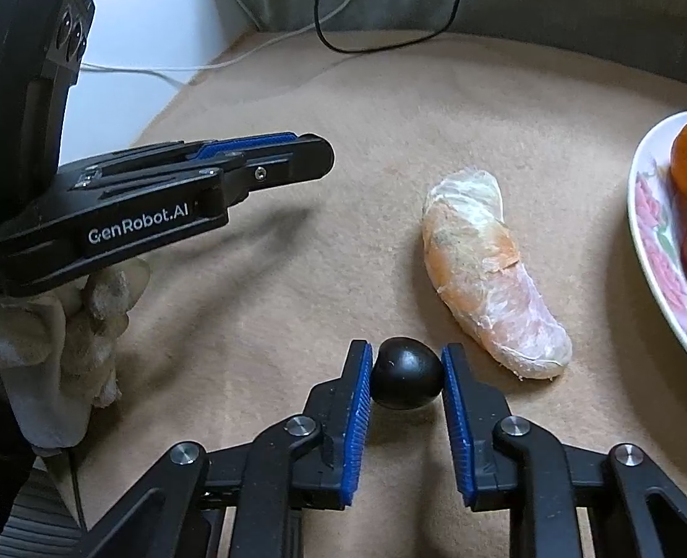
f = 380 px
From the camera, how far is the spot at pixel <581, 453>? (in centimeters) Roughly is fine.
around 7 cm
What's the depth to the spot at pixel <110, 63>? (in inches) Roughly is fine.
around 12 in
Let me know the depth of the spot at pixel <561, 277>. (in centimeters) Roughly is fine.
around 14 cm
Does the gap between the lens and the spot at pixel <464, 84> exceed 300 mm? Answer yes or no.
no
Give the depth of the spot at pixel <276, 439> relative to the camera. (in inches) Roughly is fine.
around 3 in
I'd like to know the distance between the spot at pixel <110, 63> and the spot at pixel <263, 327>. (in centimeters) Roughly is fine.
around 35 cm
